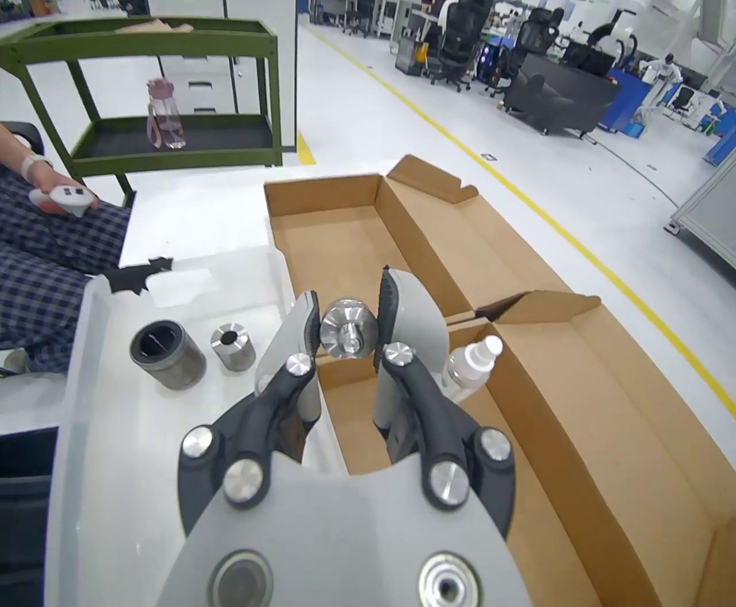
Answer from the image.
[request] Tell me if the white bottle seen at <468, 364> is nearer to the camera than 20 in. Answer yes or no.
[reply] Yes
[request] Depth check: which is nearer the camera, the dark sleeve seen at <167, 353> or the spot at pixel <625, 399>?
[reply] The dark sleeve seen at <167, 353>
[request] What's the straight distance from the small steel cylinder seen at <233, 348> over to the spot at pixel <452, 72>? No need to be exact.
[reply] 197 in
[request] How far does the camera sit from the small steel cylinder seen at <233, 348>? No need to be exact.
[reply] 12 in
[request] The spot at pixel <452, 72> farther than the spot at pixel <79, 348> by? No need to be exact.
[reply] 139 in
